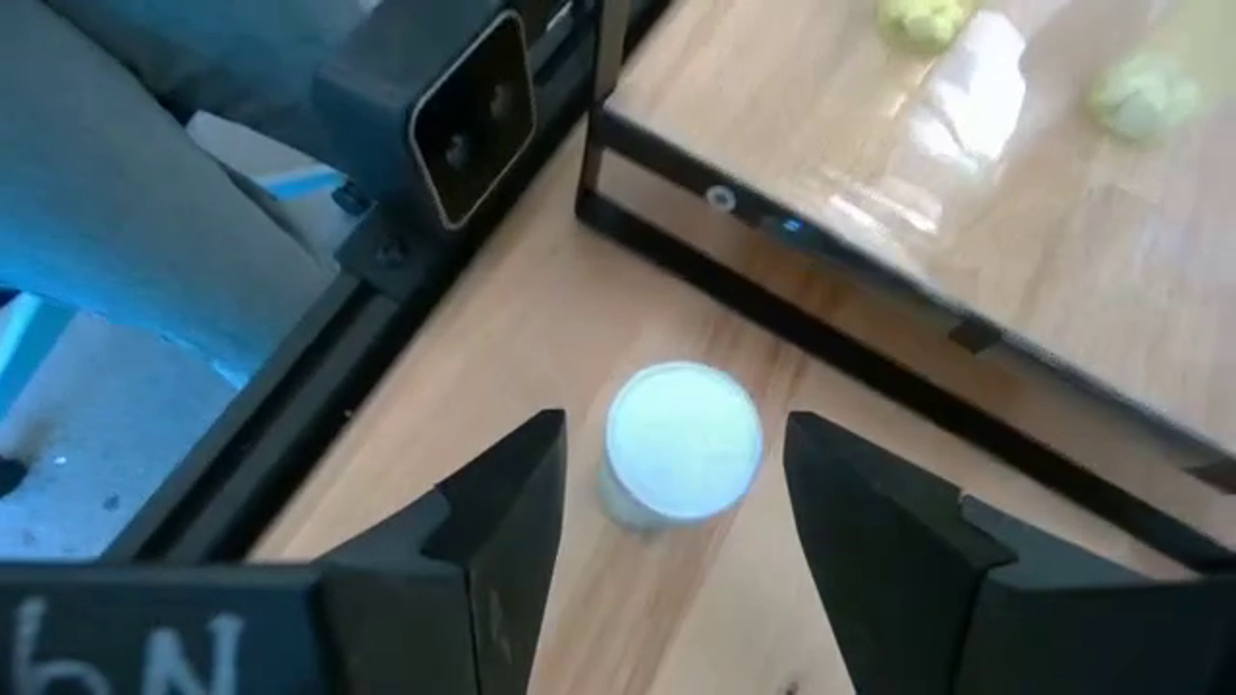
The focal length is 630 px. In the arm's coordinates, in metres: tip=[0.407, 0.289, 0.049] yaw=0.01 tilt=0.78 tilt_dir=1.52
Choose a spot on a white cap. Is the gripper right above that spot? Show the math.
White cap: at (684, 435)
Going straight down, the gripper lands at: (677, 451)
Gap right in the image ≈ 0.000 m
Gap up in the image ≈ 0.000 m
Image right, in the arm's axes = (cos(yaw), sin(yaw)) = (cos(0.01), sin(0.01)) = (1.000, 0.010)
Image up, in the arm's axes = (-sin(yaw), cos(yaw)) = (-0.010, 1.000)
Move = gap right × image right + gap up × image up = 0.000 × (1.000, 0.010) + 0.000 × (-0.010, 1.000) = (0.000, 0.000) m
Goal = tip + move = (0.407, 0.289) + (0.000, 0.000) = (0.407, 0.289) m
Distance to move = √(0.000² + 0.000²) = 0.000 m
Lined up (within 0.02 m)? 0.000 < 0.02, so yes
